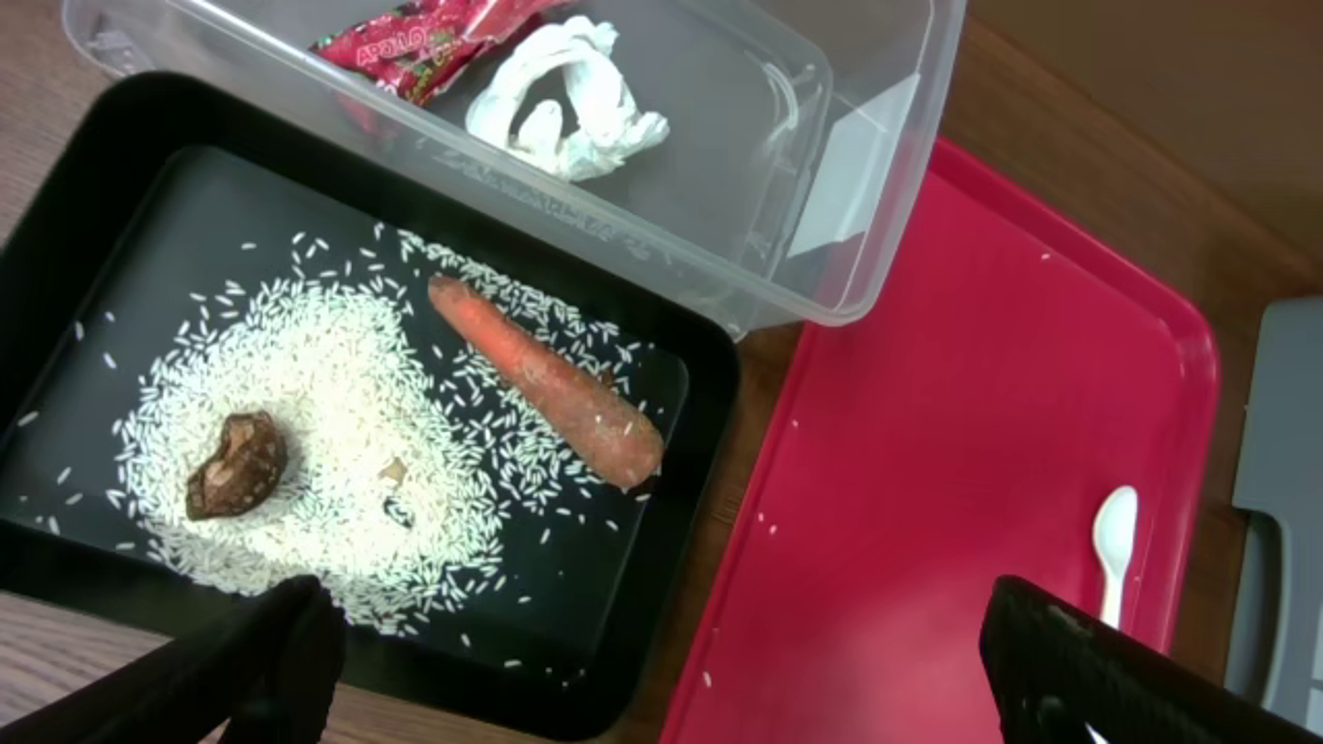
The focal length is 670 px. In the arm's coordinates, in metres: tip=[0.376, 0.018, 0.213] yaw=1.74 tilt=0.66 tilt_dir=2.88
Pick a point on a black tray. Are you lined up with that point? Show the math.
Black tray: at (191, 176)
Going straight down, the gripper lands at: (506, 511)
Offset right in the picture ~ -0.136 m
Offset up in the picture ~ 0.141 m
Picture right, in the arm's axes = (cos(yaw), sin(yaw)) = (cos(1.74), sin(1.74)) = (-0.168, 0.986)
Picture up, in the arm's axes = (-sin(yaw), cos(yaw)) = (-0.986, -0.168)
Move = offset right * picture right + offset up * picture up = -0.136 * (-0.168, 0.986) + 0.141 * (-0.986, -0.168) = (-0.116, -0.158) m
Goal = tip + move = (0.376, 0.018) + (-0.116, -0.158) = (0.260, -0.140) m
Length of the move = sqrt((-0.116)**2 + (-0.158)**2) = 0.196 m
Lined up (within 0.02 m)? 0.196 >= 0.02, so no
